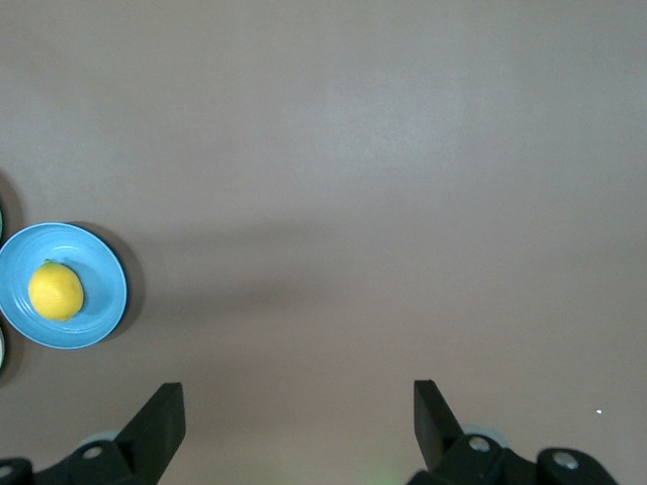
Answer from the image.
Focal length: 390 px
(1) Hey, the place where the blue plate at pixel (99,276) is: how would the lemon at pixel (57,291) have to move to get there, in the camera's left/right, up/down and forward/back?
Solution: right: 3.4 cm, up: 1.8 cm, forward: 4.6 cm
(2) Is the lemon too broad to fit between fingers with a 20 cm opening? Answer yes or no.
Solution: no
